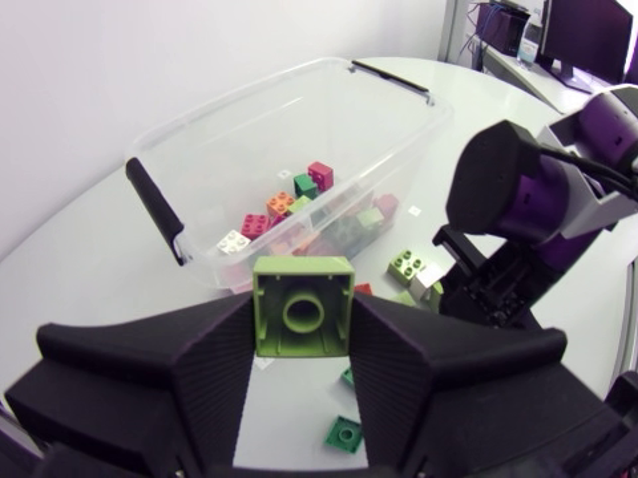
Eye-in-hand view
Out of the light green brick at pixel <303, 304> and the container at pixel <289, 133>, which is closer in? That's the light green brick.
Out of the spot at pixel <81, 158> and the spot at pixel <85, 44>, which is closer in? That's the spot at pixel <85, 44>.
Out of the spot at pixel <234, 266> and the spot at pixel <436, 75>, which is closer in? That's the spot at pixel <234, 266>.
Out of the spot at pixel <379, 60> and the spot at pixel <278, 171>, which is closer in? That's the spot at pixel <278, 171>.
